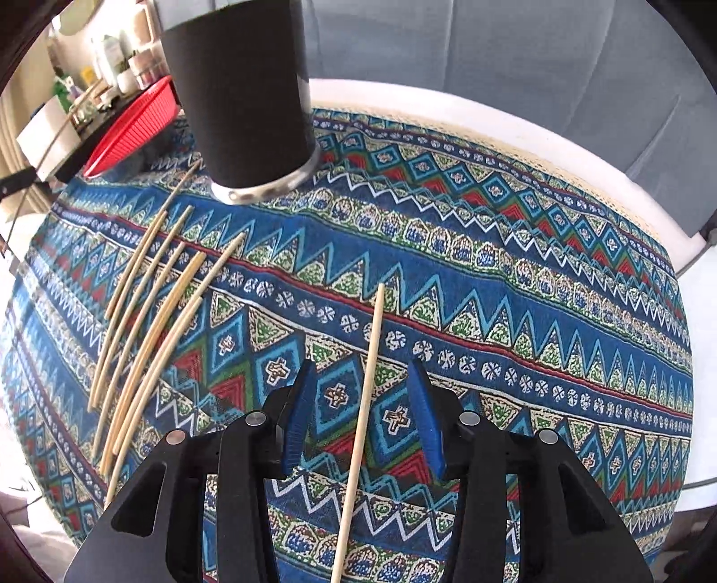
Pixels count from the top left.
Pixel <443, 284> sits 17 centimetres from the camera.
Pixel <304, 487> sits 12 centimetres from the camera.
Pixel <213, 386> sits 14 centimetres from the camera.
Pixel <496, 281> sits 17 centimetres from the camera.
Pixel <287, 393> sits 9 centimetres from the camera.
